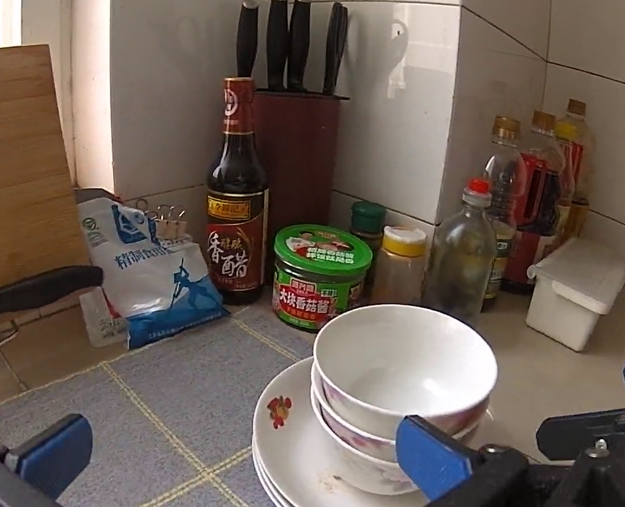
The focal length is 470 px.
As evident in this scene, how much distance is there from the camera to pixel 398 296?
20.30 inches

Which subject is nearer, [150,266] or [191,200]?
[150,266]

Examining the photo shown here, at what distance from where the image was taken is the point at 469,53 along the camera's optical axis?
1.534 ft

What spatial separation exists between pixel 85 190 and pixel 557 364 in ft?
1.763

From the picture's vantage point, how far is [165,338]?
1.436 ft

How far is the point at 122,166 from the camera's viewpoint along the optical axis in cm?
48.1

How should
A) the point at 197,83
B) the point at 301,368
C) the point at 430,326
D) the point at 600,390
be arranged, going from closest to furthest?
the point at 430,326
the point at 301,368
the point at 600,390
the point at 197,83

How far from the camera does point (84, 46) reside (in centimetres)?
45.5

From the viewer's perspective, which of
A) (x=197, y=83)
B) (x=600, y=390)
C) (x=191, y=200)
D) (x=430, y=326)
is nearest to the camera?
(x=430, y=326)

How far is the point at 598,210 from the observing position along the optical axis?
2.479ft

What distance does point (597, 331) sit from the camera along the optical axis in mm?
555

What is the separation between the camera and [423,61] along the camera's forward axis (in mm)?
480

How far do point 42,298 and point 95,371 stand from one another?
0.081 meters

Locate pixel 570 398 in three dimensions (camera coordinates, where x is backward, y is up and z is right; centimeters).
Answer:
(-41.7, -14.0, 27.4)

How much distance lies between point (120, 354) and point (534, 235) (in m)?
0.536

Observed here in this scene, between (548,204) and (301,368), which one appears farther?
(548,204)

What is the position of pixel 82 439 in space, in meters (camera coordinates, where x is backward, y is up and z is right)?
(-0.117, -0.054, -0.067)

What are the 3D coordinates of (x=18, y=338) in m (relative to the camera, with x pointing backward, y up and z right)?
(-0.408, -0.083, -0.301)

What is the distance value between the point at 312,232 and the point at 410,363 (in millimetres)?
245

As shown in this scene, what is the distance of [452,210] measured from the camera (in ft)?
1.762

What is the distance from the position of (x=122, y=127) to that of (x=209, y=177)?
0.114 metres

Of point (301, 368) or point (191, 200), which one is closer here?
point (301, 368)

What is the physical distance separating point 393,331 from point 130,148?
0.350 metres
